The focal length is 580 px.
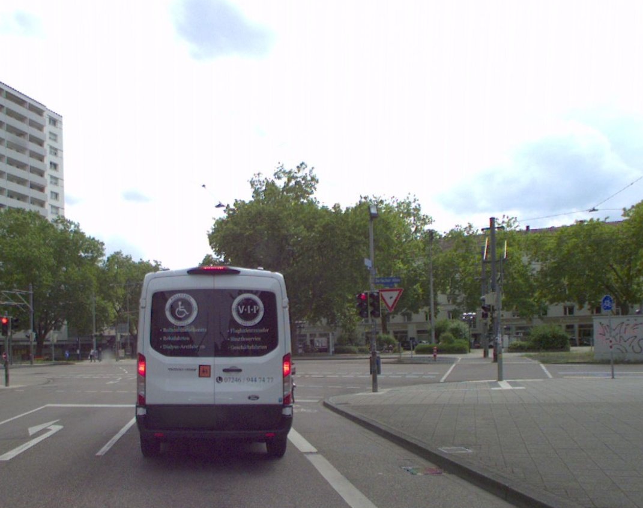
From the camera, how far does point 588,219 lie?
84744 millimetres

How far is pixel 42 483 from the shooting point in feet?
18.8

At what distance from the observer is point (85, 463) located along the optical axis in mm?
6853

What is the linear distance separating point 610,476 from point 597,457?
964 millimetres

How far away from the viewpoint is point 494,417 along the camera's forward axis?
10.8m

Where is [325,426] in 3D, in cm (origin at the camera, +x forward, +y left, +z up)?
(1091, -2, -321)

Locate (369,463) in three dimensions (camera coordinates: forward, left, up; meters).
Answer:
(7.42, -0.58, -2.65)

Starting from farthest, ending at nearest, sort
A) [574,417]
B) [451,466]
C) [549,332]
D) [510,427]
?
[549,332] > [574,417] > [510,427] > [451,466]

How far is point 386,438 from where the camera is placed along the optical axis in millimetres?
9710

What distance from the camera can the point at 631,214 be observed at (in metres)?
80.4

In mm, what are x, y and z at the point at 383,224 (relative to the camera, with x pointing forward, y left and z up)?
(66364, -5926, 2775)

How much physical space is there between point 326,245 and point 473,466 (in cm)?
5287

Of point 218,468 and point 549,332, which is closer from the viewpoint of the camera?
point 218,468

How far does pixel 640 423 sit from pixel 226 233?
176ft

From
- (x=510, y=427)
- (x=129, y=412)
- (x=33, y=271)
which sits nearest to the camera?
(x=510, y=427)

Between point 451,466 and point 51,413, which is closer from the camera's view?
point 451,466

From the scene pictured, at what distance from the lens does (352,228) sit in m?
62.7

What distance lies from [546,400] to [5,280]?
72.7m

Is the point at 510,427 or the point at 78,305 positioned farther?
the point at 78,305

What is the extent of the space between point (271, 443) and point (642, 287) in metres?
93.7

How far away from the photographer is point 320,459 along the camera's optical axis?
7.60m

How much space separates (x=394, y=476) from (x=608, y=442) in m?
3.07

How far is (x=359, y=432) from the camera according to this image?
10255mm
